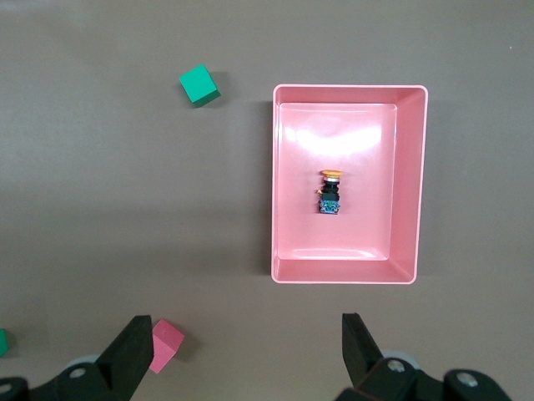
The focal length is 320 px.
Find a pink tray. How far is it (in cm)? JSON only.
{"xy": [362, 131], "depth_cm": 59.6}
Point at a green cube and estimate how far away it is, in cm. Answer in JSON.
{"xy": [198, 85], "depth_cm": 54.7}
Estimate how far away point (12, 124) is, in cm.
61.1
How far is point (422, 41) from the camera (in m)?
0.574
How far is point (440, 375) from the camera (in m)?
0.652
